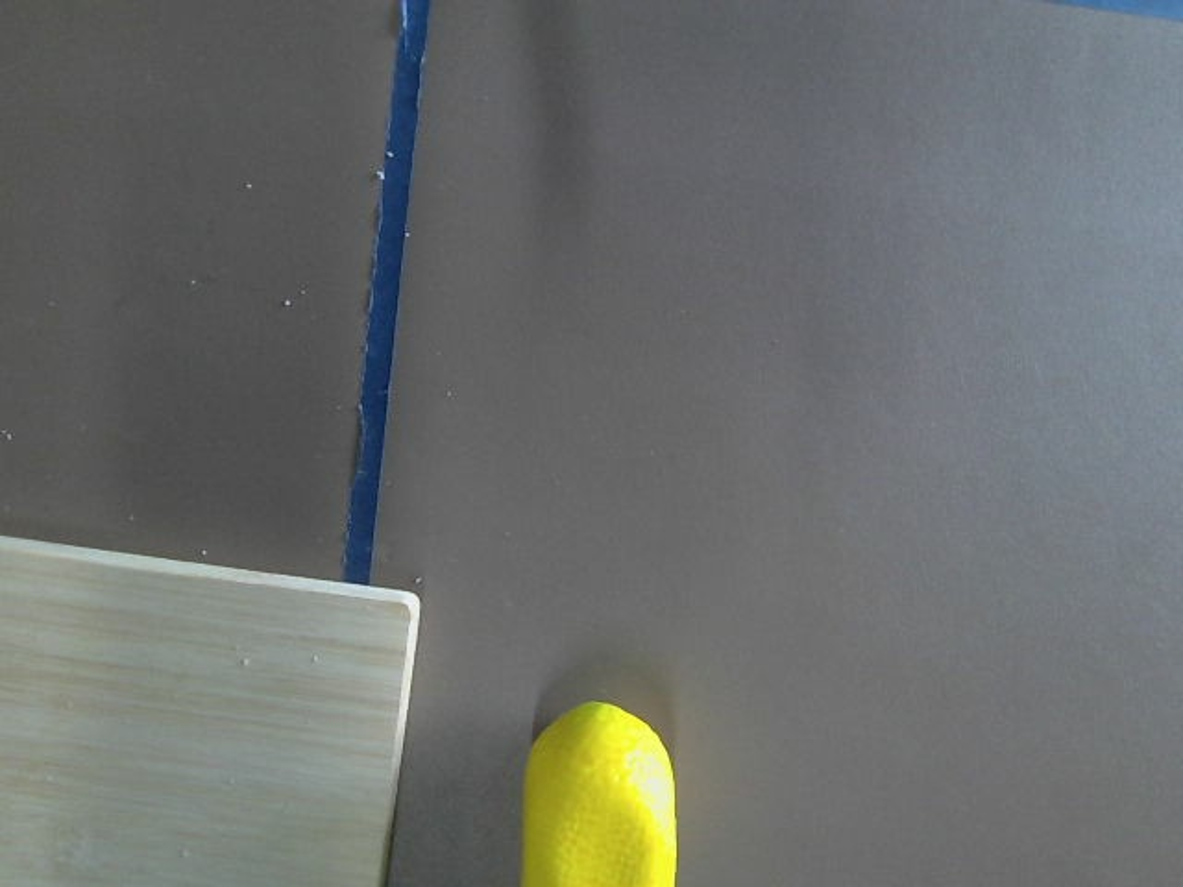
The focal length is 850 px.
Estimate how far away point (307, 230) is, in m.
0.306
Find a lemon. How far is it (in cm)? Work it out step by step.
Position in the image: (601, 830)
Endpoints: (525, 794), (673, 794)
Size in pixels = 673 − 525 = 148 px
Real size ≈ 5.0 cm
Distance = focal length × real size / size in pixels = 850 × 5.0 / 148 = 28.7 cm
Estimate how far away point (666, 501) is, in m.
0.314
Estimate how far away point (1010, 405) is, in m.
0.315
